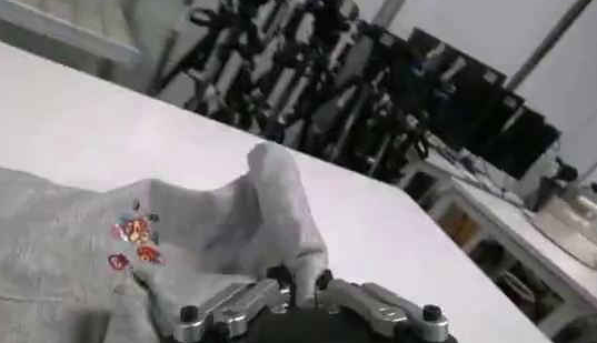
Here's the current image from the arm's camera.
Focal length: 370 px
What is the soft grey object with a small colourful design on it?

It is a piece of grey fabric that appears to be a garment, such as a shirt.

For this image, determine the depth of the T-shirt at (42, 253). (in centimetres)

Roughly 20.5 cm

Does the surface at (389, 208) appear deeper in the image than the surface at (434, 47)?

Nope

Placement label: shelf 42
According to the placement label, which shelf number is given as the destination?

The label gives shelf 42 as the destination.

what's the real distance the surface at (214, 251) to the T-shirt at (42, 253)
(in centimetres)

Roughly 11.1 cm

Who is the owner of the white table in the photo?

The photo does not show who owns the white table, so I cannot tell.

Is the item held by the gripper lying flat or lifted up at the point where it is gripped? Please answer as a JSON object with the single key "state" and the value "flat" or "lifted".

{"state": "lifted"}

